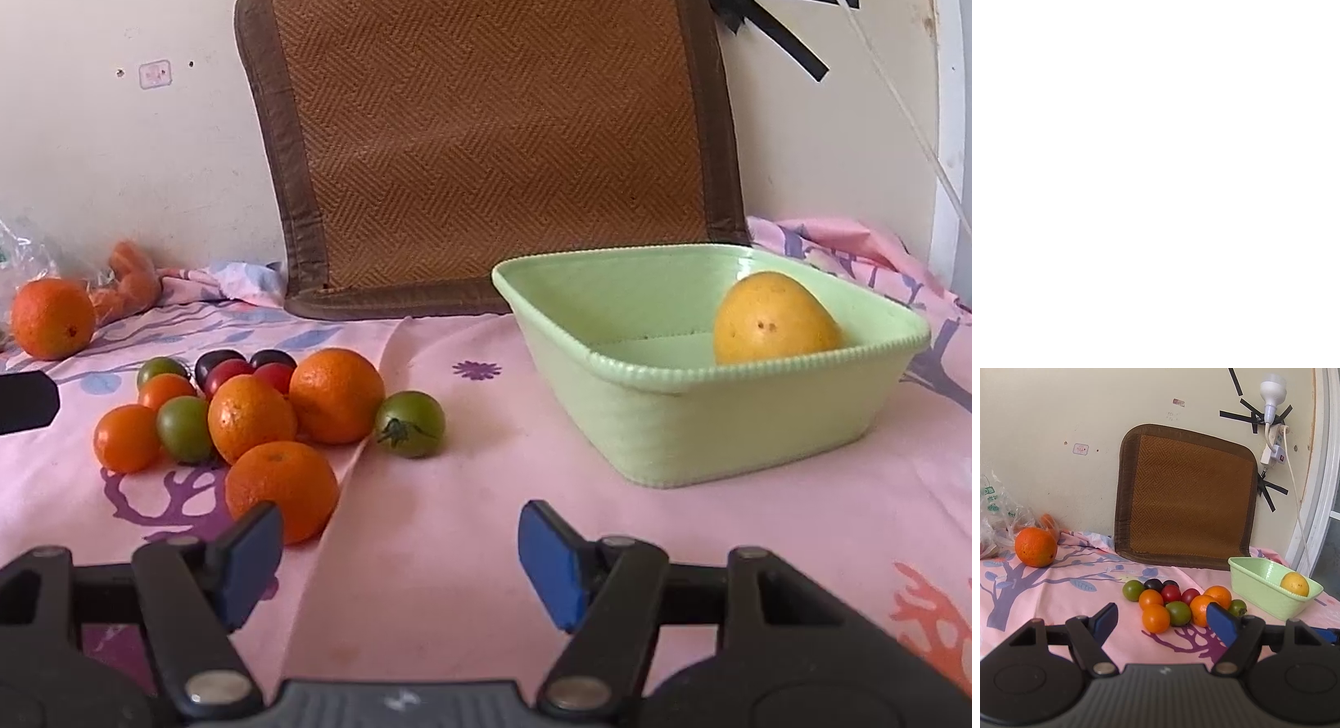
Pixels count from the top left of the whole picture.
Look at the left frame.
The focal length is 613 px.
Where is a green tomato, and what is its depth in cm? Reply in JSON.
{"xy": [410, 423], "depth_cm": 23.4}
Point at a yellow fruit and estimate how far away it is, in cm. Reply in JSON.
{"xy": [775, 321], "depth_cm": 20.5}
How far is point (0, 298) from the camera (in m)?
0.462
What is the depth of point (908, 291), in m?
0.367
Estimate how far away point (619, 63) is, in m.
0.411
